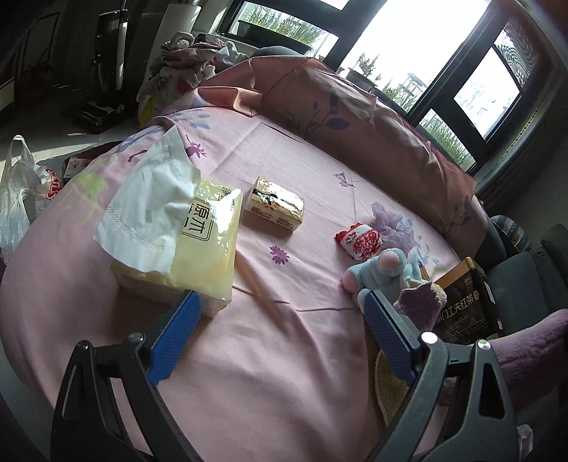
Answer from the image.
Q: If this photo were printed on thin paper and viewed through the back against a light, would the blue plush toy appear to the left or right of the small tissue pack at (276, 207)? Format: JSON
A: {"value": "left"}
Q: Should I advise someone starting from the large yellow tissue pack at (199, 248) to search to the right in the image for the red-and-white pouch? Format: JSON
A: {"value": "yes"}
Q: If a robot used the blue plush toy's position as its estimate of where the small tissue pack at (276, 207) is, which way would that estimate be off in the image, left or right? Format: JSON
A: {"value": "right"}
Q: Which way do you tap the red-and-white pouch, right or left in this view, to close the gap between it and the large yellow tissue pack at (199, 248)? Format: JSON
A: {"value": "left"}
